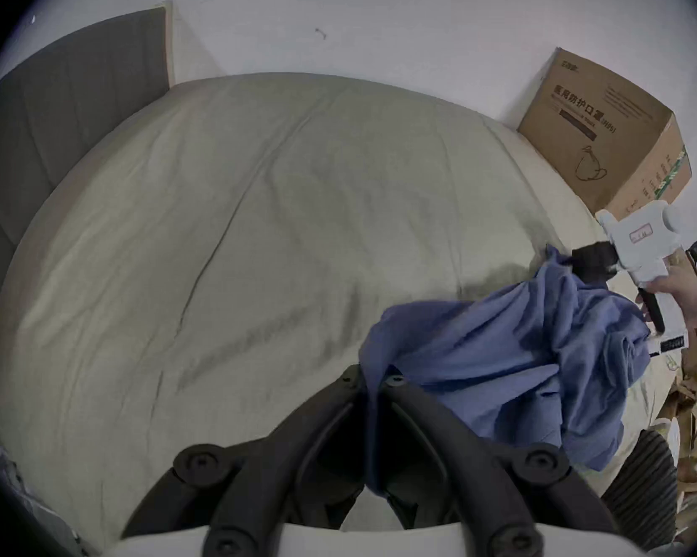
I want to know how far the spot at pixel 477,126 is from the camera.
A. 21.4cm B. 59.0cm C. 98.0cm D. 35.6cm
B. 59.0cm
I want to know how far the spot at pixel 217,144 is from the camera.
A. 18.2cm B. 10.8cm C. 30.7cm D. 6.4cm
C. 30.7cm
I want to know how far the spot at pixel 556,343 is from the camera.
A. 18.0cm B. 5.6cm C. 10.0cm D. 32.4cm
A. 18.0cm
